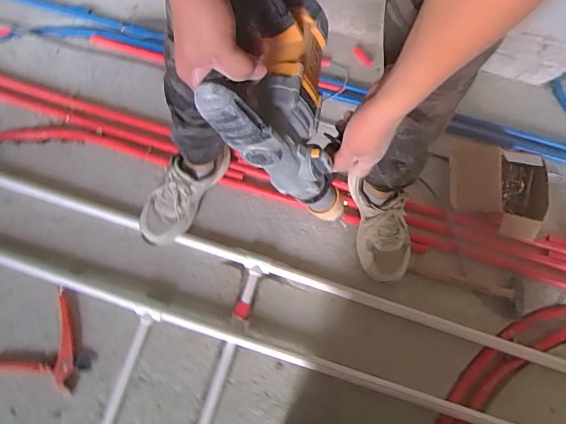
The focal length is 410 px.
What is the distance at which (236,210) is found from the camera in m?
1.00

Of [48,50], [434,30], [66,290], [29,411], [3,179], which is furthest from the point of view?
[48,50]

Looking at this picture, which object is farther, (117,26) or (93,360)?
(117,26)

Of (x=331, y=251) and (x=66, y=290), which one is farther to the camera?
(x=331, y=251)

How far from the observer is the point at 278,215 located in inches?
39.76

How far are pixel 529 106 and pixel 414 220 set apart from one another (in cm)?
58.2

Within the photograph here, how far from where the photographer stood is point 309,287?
3.057 feet

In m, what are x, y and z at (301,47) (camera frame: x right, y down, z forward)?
(0.022, -0.205, 0.514)

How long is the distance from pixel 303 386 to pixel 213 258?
1.123 feet

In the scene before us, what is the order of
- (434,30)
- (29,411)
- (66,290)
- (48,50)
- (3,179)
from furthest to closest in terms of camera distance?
1. (48,50)
2. (3,179)
3. (66,290)
4. (29,411)
5. (434,30)

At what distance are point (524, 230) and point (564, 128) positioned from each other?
444mm

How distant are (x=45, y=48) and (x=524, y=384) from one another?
1.49m

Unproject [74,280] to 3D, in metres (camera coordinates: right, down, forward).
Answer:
(-0.468, 0.152, 0.878)

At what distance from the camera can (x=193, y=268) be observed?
941mm

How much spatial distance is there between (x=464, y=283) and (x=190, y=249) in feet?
2.08

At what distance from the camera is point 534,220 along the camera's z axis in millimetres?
986

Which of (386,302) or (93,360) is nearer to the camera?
(93,360)

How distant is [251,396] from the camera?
2.736 ft

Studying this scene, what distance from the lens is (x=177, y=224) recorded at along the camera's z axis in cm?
89.7

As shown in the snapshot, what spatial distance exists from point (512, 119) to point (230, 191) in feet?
2.83

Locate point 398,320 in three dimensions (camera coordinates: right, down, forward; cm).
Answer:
(25.3, 24.0, 92.7)

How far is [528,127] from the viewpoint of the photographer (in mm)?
1240

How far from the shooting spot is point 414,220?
98.9cm
